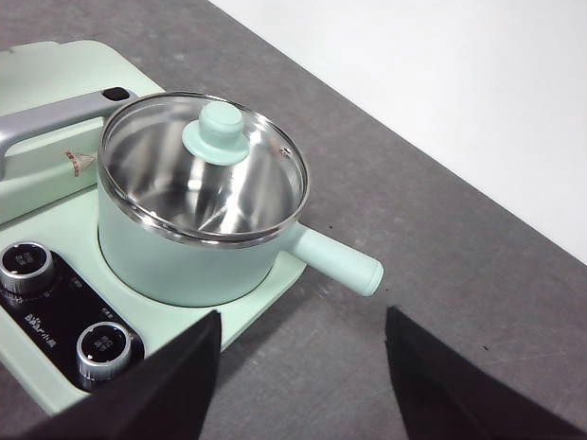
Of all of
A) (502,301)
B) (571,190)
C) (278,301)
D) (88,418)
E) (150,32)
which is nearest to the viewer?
(88,418)

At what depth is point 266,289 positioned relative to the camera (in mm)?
376

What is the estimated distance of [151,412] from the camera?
0.259 ft

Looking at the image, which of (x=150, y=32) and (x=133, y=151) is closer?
(x=133, y=151)

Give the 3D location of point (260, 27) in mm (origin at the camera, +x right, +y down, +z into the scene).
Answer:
(-61, -359, 802)

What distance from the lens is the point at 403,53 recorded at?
67.7cm

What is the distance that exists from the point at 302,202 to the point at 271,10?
1.890 feet

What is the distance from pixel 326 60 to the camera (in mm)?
758

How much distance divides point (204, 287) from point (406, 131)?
52.6cm

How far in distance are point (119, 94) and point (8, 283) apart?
175 mm

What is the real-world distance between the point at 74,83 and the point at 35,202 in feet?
0.45

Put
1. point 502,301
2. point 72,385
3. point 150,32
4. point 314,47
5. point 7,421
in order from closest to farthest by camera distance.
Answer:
point 72,385
point 7,421
point 502,301
point 150,32
point 314,47

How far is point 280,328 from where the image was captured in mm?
417

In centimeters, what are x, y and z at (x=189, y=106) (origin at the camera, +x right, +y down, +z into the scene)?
(-8.7, -9.5, 36.0)

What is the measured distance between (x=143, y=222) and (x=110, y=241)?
0.06 meters

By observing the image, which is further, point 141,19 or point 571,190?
point 141,19

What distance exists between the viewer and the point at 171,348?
97 millimetres

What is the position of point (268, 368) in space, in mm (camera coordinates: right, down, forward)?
(-23, 134, 386)

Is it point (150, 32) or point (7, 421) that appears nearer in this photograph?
point (7, 421)

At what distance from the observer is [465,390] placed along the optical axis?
0.08 m

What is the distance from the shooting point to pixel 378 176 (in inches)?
25.18

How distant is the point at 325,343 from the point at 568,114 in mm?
470

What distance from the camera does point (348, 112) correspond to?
73.6 centimetres
